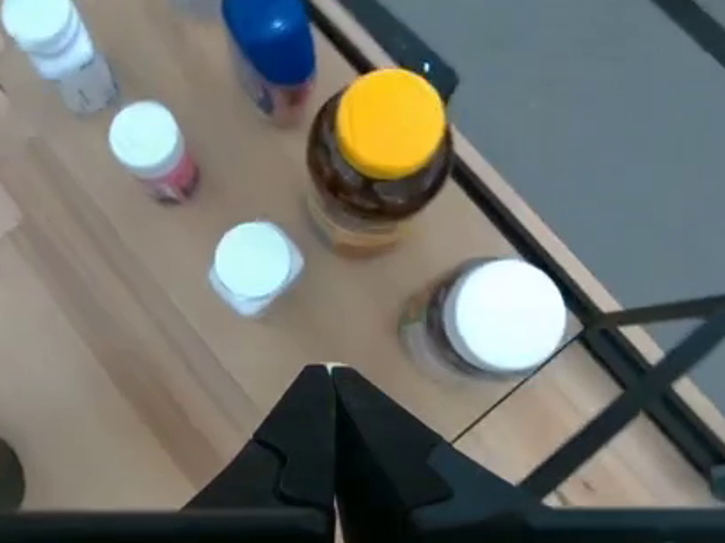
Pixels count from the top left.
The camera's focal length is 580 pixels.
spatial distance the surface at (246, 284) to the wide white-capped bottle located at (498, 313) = 4.8 in
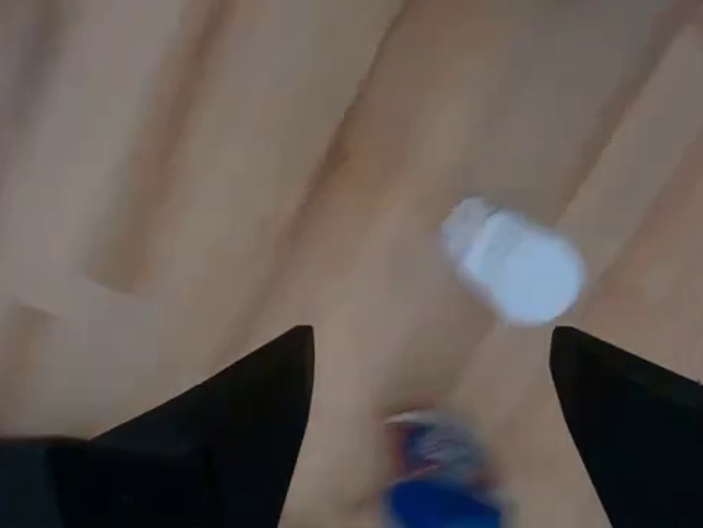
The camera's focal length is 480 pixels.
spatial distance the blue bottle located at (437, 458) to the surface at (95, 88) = 10.4 in
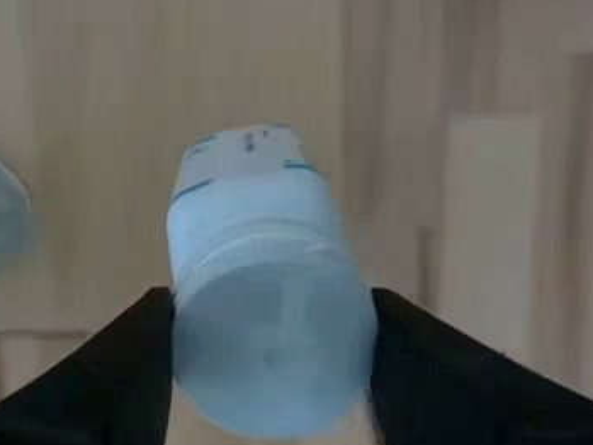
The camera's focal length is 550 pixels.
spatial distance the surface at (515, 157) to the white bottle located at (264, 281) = 8.1 in
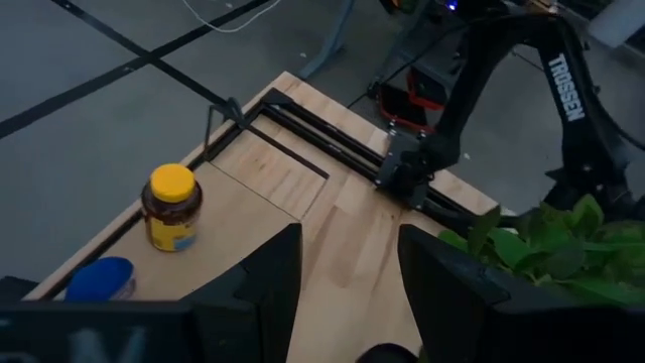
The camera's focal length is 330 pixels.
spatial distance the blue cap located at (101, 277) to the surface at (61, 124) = 59.9 in
